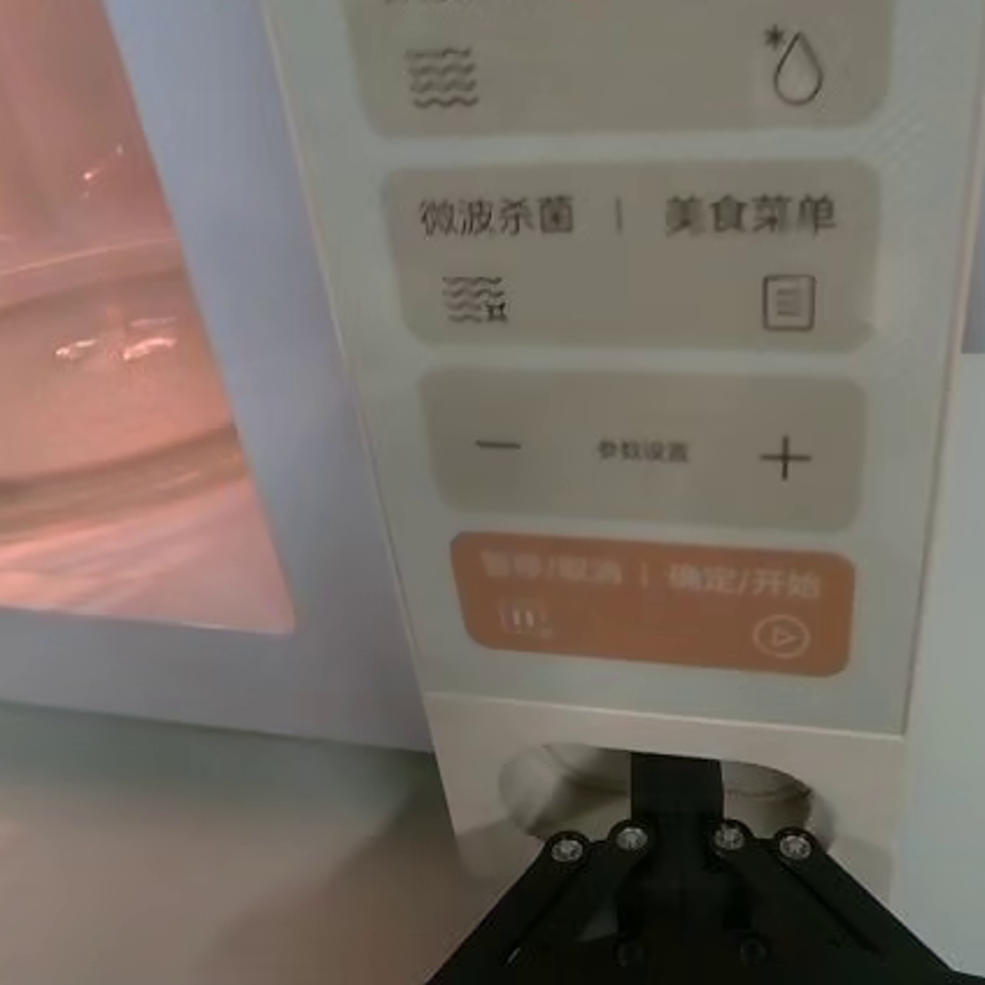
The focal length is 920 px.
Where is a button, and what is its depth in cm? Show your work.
Pixel: (730, 450)
Endpoints: (432, 443), (863, 455)
Apparent size = sqrt((863 - 432)^2 + (455 - 443)^2) = 431 px
Real size: about 5.8 cm
Depth = focal length * real size / apparent size = 920 * 5.8 / 431 = 12.4 cm
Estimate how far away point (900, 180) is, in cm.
9.9
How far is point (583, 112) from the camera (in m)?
0.101
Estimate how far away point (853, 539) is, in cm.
12.3
